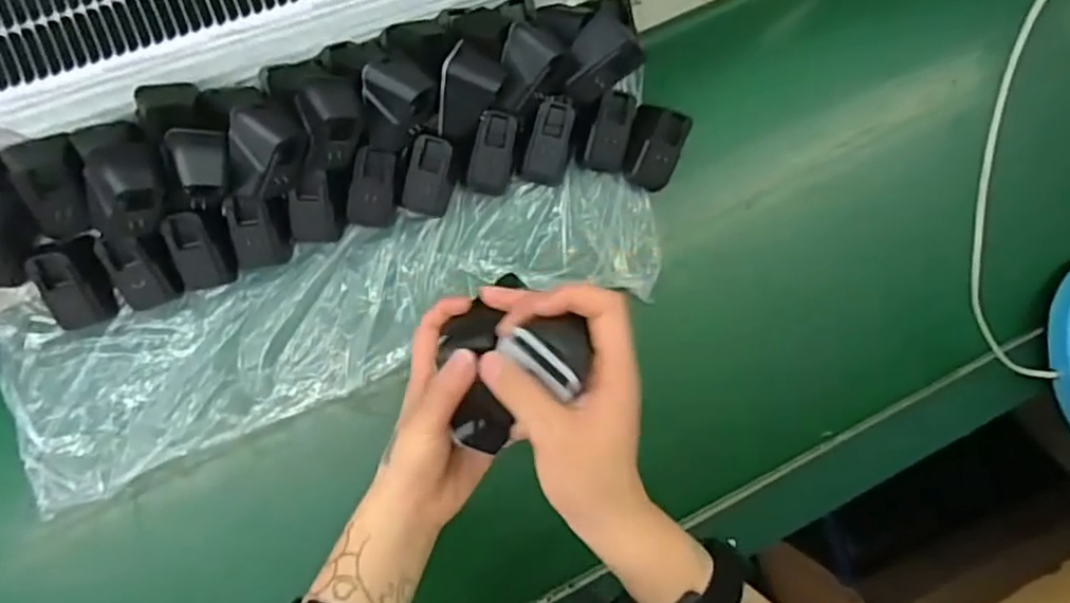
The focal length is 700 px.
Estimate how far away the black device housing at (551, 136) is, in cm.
57.6
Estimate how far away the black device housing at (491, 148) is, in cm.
57.1
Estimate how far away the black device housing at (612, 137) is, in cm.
58.5
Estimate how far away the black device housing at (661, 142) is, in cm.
58.8
